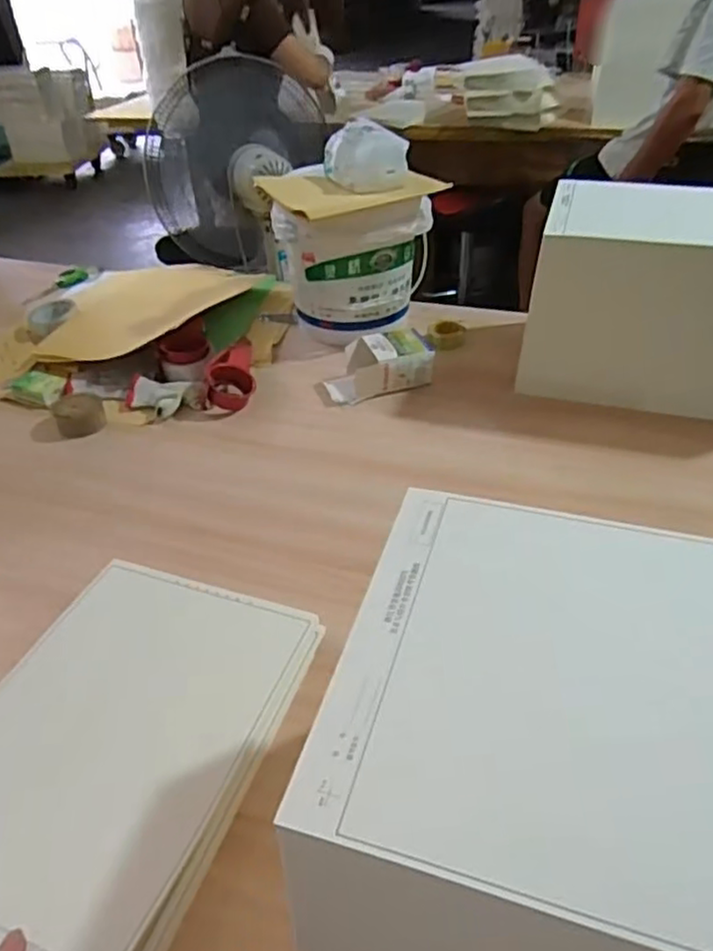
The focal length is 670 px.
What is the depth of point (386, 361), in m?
1.034
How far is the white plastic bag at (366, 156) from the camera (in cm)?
107.8
